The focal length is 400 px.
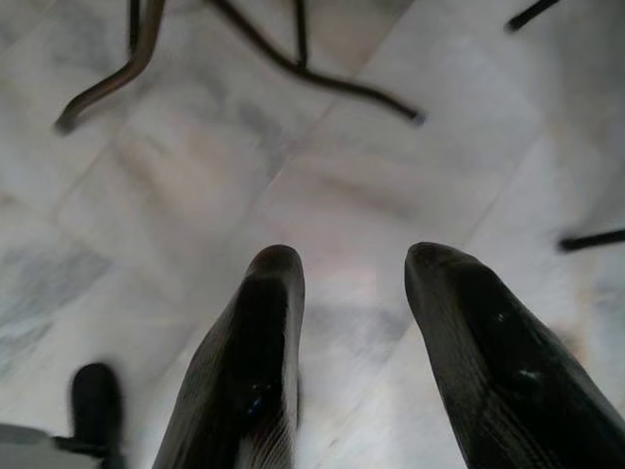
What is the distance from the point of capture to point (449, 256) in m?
0.084

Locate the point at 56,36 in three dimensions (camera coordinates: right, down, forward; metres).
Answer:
(-0.529, -0.409, 0.820)

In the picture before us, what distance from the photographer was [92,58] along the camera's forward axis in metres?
0.803

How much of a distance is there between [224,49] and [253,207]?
336 millimetres

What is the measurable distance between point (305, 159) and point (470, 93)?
1.219 feet

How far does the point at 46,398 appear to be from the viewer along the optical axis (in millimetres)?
639

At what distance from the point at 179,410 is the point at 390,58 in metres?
0.851

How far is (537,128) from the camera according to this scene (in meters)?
0.793

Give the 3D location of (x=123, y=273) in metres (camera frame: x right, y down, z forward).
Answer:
(-0.319, 0.065, 0.676)

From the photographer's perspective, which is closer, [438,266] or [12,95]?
[438,266]

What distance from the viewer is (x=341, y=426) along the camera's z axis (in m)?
0.632

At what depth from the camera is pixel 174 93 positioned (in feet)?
2.506

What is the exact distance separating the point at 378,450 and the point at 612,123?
77.3 cm

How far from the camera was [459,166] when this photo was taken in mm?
762

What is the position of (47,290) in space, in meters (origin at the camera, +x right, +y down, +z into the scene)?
(-0.447, 0.094, 0.674)

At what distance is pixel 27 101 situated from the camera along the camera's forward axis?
792mm

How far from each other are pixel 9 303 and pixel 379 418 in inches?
25.16

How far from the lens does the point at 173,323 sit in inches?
25.93

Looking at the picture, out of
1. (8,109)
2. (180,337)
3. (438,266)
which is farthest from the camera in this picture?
(8,109)

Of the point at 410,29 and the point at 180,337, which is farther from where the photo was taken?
the point at 410,29

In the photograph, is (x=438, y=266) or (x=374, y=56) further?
(x=374, y=56)

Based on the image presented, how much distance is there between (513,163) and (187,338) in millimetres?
681

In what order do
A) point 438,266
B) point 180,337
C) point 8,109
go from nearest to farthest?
point 438,266 → point 180,337 → point 8,109
